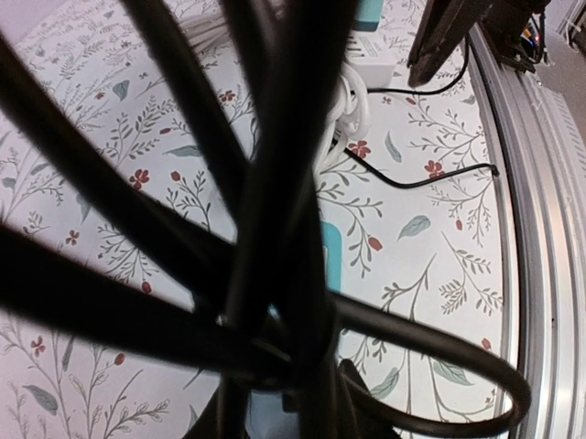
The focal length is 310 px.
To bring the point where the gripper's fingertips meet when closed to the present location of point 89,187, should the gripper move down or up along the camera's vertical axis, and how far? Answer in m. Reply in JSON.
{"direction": "up", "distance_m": 0.056}

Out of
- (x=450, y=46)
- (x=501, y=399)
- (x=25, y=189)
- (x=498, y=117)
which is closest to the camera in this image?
(x=450, y=46)

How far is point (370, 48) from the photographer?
0.26m

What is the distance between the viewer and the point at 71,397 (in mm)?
140

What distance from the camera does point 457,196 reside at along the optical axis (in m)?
0.22

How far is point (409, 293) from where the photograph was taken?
183mm

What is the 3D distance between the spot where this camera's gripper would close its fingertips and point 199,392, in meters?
0.09

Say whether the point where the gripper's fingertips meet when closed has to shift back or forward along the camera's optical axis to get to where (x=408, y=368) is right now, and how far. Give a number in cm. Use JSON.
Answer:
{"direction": "forward", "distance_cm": 6.9}

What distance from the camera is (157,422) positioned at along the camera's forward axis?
14.1 cm

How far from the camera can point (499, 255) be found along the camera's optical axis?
0.20 meters

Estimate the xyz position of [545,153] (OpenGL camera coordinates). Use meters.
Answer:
(0.268, 0.065, -0.249)

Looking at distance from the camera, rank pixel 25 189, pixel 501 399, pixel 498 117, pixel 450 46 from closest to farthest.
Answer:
pixel 450 46, pixel 501 399, pixel 25 189, pixel 498 117

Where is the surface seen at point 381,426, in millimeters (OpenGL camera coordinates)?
(21, -49, -58)

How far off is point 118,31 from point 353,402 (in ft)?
1.50

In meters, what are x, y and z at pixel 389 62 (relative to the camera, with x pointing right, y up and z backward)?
(0.089, 0.136, -0.248)

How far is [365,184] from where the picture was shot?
21.9 cm

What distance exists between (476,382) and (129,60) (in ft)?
1.40

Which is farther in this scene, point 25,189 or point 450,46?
point 25,189

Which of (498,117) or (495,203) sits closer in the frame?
(495,203)

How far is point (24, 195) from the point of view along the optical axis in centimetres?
20.5

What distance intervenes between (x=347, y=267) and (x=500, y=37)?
43.4 cm

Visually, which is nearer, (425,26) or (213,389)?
(425,26)

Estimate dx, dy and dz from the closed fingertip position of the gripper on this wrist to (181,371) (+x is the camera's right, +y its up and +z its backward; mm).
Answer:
(-62, -37, -64)

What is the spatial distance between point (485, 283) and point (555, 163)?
183mm

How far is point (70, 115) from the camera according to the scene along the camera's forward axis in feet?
0.81

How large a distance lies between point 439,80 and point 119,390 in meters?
0.39

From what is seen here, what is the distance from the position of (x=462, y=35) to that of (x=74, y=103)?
13.15 inches
